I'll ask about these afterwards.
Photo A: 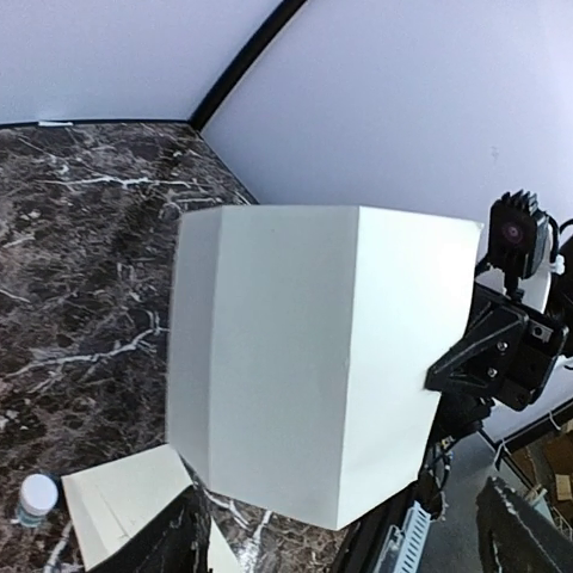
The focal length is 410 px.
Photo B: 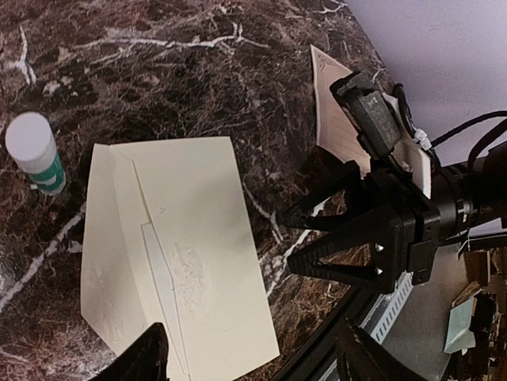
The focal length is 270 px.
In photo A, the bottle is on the left.
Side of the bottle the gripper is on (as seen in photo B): right
